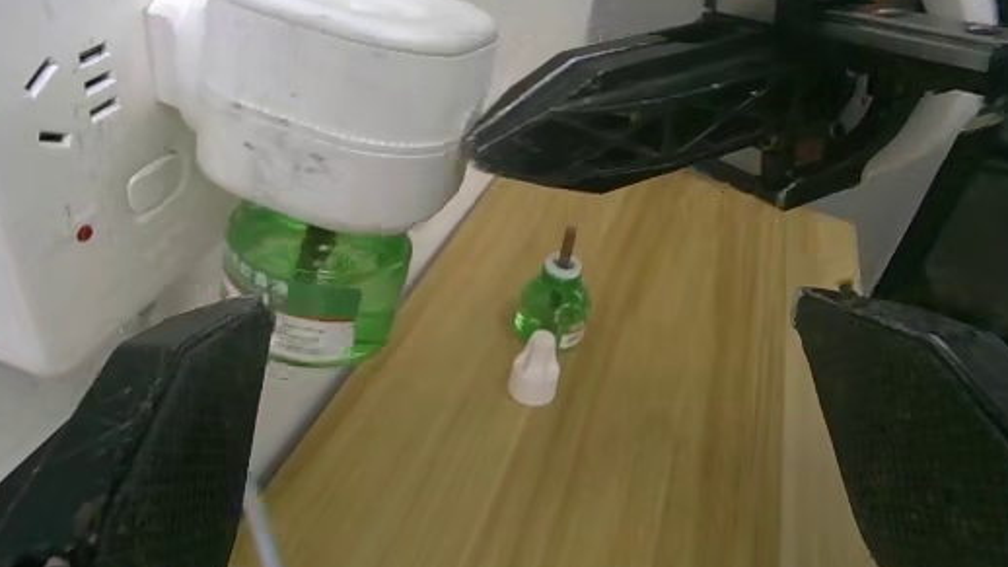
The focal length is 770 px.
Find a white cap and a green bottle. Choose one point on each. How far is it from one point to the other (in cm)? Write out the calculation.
White cap: pixel (538, 371), depth ≈ 39.3 cm
Green bottle: pixel (329, 283), depth ≈ 16.5 cm
Difference across the image ≈ 8.4 cm
Depth difference = 39.3 − 16.5 = 22.8 cm
Distance = √(difference across the image² + depth difference²) = √(8.4² + 22.8²) = 24.3 cm
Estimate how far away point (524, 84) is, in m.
0.15
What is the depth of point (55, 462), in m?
0.07
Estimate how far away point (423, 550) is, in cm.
33.5
